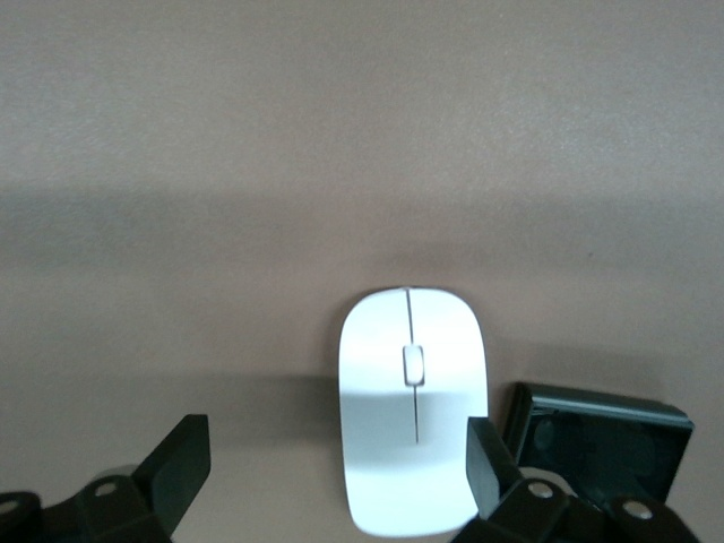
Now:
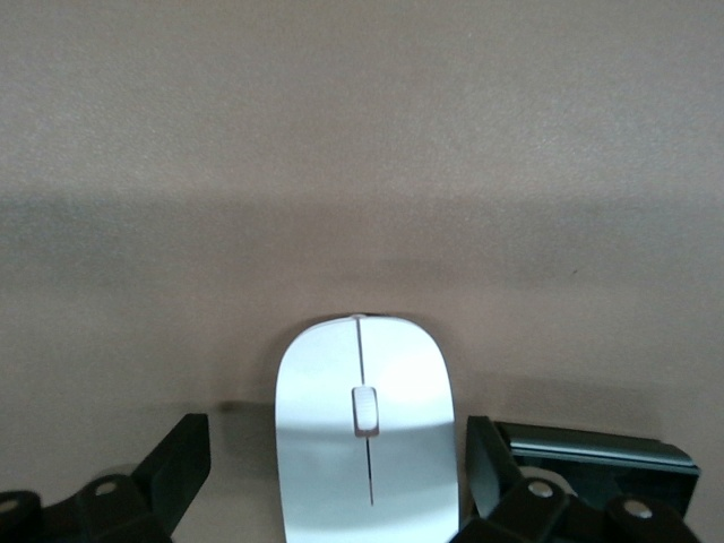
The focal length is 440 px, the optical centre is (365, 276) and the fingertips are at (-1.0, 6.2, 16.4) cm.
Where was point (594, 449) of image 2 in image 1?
[603, 405]
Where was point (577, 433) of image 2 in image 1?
[589, 393]
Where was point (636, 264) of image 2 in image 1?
[644, 248]
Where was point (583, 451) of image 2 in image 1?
[593, 407]
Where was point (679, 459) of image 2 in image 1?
[676, 416]
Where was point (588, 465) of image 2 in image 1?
[598, 417]
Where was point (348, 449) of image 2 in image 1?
[398, 397]
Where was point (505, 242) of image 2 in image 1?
[531, 228]
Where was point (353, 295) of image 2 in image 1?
[402, 271]
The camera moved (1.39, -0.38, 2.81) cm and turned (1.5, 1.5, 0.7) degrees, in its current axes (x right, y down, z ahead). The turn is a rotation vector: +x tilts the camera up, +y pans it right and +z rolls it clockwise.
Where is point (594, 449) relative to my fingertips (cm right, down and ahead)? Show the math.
In image 1: (603, 405)
Lens distortion: small
With the camera's turn undone = (603, 405) rotated by (-1.5, -1.5, -0.7) degrees = (592, 413)
Disparity in y = 413 - 449 = -36 px
Pixels from centre = 413 - 276 = 137 px
Depth = (focal length * move down - pixels from centre * move ahead) / disparity = (440 * (-0.38) - 137 * 2.81) / (-36) = (-167.2 - 384.97) / (-36) = -552.17 / (-36) = 15.3 cm
Right of the camera ~ 8.1 cm
Down from the camera ~ 6.1 cm
Offset = (right, down, depth) - fingertips = (8.1, 6.1, 15.3) - (-1.0, 6.2, 16.4) = (9.1, -0.1, -1.1) cm
Is that point where the fingertips would close? no
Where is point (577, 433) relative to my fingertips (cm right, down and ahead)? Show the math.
In image 1: (589, 393)
Lens distortion: small
With the camera's turn undone = (589, 393) rotated by (-1.5, -1.5, -0.7) degrees = (578, 401)
Disparity in y = 401 - 433 = -32 px
Pixels from centre = 401 - 276 = 125 px
Depth = (focal length * move down - pixels from centre * move ahead) / disparity = (440 * (-0.38) - 125 * 2.81) / (-32) = (-167.2 - 351.25) / (-32) = -518.45 / (-32) = 16.2 cm
Right of the camera ~ 7.9 cm
Down from the camera ~ 5.9 cm
Offset = (right, down, depth) - fingertips = (7.9, 5.9, 16.2) - (-1.0, 6.2, 16.4) = (8.9, -0.3, -0.2) cm
Is that point where the fingertips would close? no
